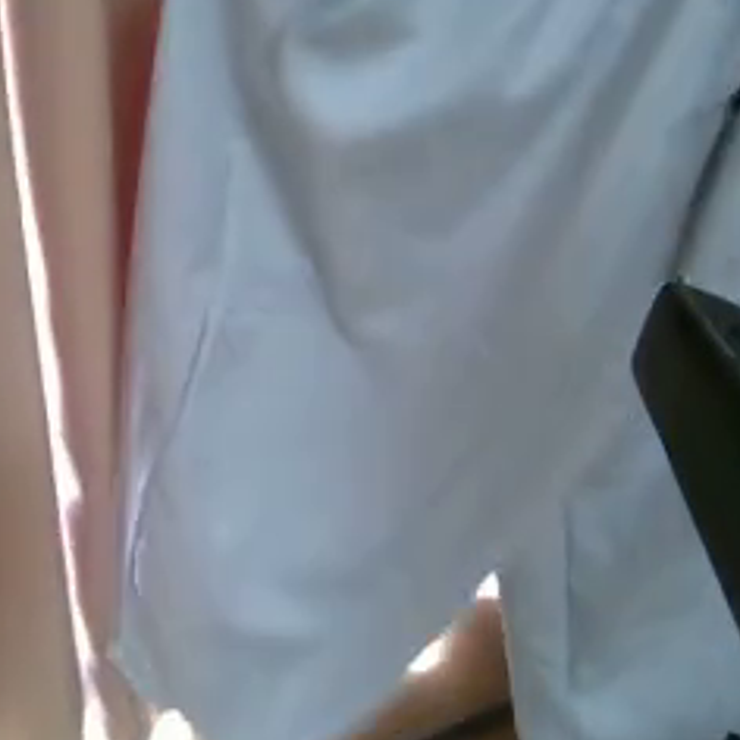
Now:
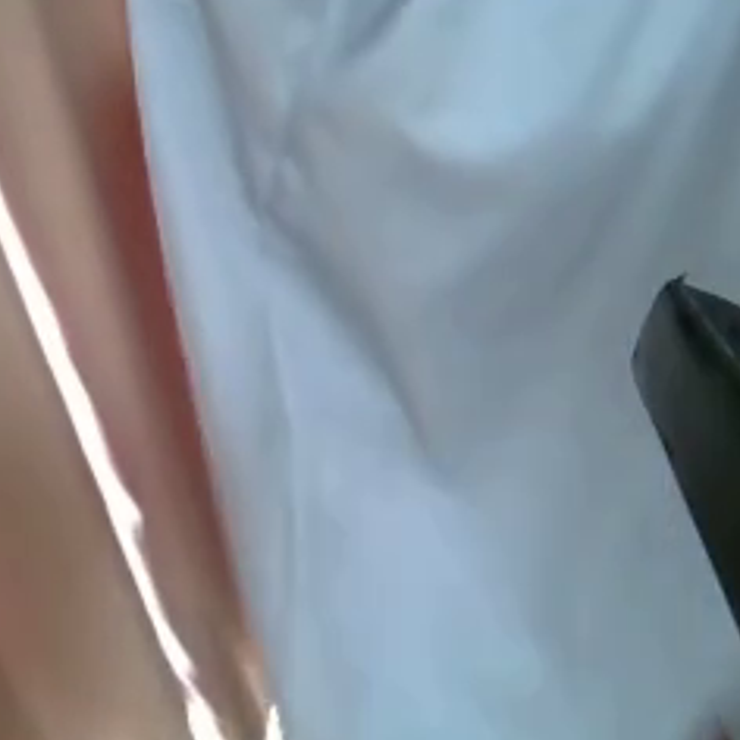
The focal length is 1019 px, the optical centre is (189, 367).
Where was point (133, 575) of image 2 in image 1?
[65, 568]
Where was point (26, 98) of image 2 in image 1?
[70, 81]
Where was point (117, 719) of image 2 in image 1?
[13, 711]
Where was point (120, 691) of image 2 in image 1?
[24, 684]
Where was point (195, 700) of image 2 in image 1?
[92, 700]
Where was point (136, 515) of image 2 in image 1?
[78, 504]
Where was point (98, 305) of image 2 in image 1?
[89, 290]
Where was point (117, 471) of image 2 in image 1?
[70, 457]
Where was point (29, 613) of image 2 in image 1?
out of view
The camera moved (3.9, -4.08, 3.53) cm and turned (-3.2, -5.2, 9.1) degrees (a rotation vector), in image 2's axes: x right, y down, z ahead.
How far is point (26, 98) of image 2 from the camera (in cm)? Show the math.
Match in image 1: (70, 81)
Lens distortion: small
With the camera's turn undone = (70, 81) rotated by (3.2, 5.2, -9.1) degrees = (113, 37)
Shift in x = 113 − 26 = 87 px
Pixels from centre = 113 − 189 = -76 px
Depth = (focal length × move right − pixels from centre × move ahead) ÷ shift = (1019 × 3.9 − (-76) × 3.53) ÷ 87 = (3974.1 − (-268.28)) ÷ 87 = 4242.38 ÷ 87 = 48.8 cm
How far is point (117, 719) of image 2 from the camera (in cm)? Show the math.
Match in image 1: (13, 711)
Lens distortion: small
With the camera's turn undone = (13, 711) rotated by (3.2, 5.2, -9.1) degrees = (159, 662)
Shift in y = 662 − 719 = -57 px
Pixels from centre = 662 − 367 = 295 px
Depth = (focal length × move down − pixels from centre × move ahead) ÷ shift = (1019 × (-4.08) − 295 × 3.53) ÷ (-57) = (-4157.52 − 1041.35) ÷ (-57) = -5198.87 ÷ (-57) = 91.2 cm
